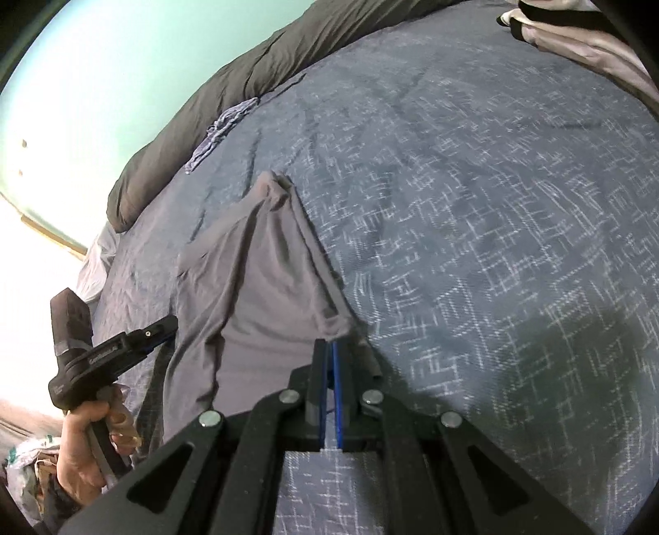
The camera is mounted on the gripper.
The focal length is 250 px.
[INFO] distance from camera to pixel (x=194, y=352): 8.0 in
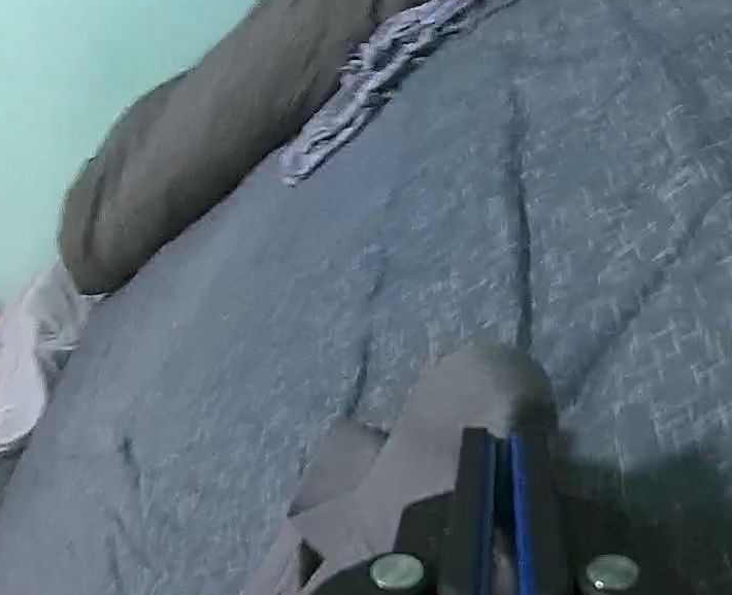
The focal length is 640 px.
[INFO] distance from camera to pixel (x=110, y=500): 21.5 in
